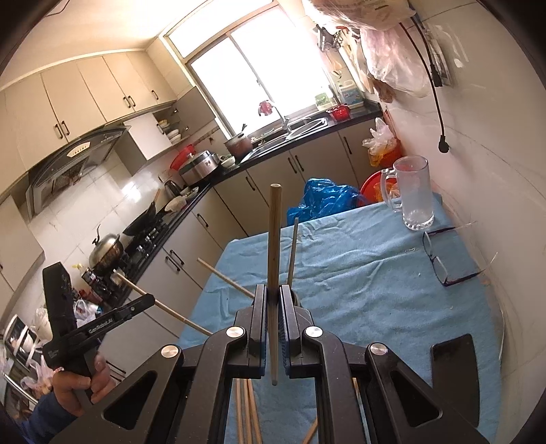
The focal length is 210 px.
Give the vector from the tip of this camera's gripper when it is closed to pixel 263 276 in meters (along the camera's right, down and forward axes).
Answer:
(-0.016, 0.071, 0.416)

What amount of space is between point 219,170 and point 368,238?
1.58m

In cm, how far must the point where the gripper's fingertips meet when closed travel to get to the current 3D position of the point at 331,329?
27.4

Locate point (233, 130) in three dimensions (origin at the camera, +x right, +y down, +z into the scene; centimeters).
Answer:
(-37.1, -109.1, 196.6)

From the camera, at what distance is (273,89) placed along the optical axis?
1.61 m

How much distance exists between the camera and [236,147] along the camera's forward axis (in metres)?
1.77

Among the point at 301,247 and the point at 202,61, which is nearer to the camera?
the point at 301,247

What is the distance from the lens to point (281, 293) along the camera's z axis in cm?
11.2

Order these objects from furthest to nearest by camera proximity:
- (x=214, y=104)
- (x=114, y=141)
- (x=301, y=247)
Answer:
(x=214, y=104), (x=114, y=141), (x=301, y=247)

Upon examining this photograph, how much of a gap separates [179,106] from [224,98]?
0.48 metres

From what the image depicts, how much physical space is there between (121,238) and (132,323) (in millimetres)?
817

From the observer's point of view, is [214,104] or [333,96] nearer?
[333,96]

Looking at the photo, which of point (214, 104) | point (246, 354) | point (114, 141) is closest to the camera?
point (246, 354)

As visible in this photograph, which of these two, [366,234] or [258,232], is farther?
[258,232]

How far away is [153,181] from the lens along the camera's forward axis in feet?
5.77

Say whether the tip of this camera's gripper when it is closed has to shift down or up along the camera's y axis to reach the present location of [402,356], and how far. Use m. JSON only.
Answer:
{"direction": "down", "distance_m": 0.148}

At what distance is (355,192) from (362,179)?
2.274 ft

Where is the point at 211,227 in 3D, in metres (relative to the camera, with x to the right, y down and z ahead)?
(-0.455, -0.065, 1.597)

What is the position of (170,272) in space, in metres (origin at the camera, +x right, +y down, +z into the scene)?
(-0.607, 0.220, 1.171)

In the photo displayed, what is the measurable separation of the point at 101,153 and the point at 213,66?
4.451 feet

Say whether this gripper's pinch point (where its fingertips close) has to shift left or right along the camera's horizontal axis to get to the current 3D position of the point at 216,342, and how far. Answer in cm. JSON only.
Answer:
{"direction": "left", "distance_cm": 2.2}

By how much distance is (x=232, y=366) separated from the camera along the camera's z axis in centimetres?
6.7

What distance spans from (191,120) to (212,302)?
2.00 metres

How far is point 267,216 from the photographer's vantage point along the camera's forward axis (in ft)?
5.89

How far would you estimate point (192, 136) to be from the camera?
1.96 metres

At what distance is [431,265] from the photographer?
0.31 m

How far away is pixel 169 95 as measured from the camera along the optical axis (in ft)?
5.27
